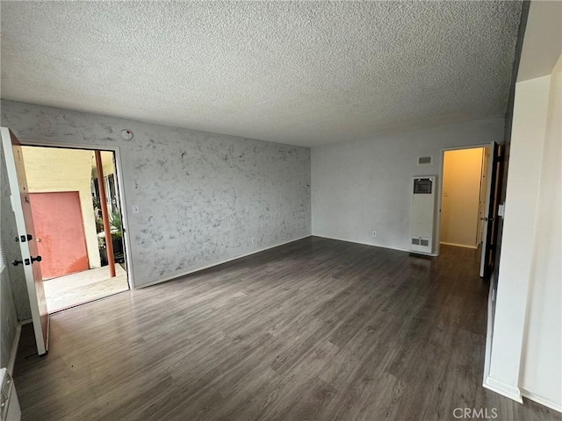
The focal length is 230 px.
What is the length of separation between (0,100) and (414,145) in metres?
5.97

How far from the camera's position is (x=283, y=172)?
564cm

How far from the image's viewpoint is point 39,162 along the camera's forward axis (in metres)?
4.54

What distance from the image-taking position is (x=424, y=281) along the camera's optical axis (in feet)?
11.3

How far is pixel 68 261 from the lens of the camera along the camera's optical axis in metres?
4.91

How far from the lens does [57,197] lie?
15.9 ft

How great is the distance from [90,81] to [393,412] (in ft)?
11.5

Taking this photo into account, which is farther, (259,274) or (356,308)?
(259,274)

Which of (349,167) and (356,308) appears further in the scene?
(349,167)

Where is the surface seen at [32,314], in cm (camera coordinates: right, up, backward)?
(-217, -91, -202)

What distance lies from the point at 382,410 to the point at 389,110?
128 inches

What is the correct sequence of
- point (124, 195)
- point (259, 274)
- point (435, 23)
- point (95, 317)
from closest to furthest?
point (435, 23)
point (95, 317)
point (124, 195)
point (259, 274)

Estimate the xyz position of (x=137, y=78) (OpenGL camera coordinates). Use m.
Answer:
(-1.26, 1.16, -2.03)

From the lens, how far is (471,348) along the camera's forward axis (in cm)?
207

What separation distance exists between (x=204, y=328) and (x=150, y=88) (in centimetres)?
250

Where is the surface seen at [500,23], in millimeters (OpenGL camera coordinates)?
(1342, 1148, -1415)

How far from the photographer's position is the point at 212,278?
148 inches

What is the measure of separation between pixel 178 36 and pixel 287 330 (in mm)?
2629

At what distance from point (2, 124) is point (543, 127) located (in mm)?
4649

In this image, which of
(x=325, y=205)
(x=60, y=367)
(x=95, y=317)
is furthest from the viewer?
(x=325, y=205)

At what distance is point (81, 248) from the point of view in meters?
5.07

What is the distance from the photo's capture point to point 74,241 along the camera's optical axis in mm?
4992
